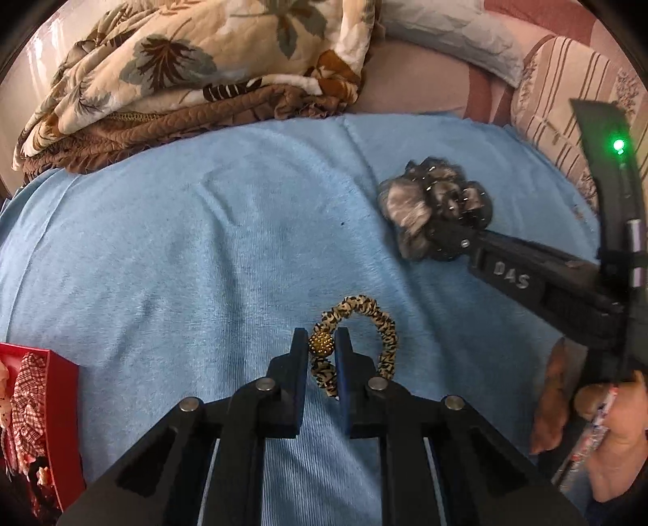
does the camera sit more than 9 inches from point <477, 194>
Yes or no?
no
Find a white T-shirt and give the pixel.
I can't find the white T-shirt in this picture.
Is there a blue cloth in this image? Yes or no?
yes
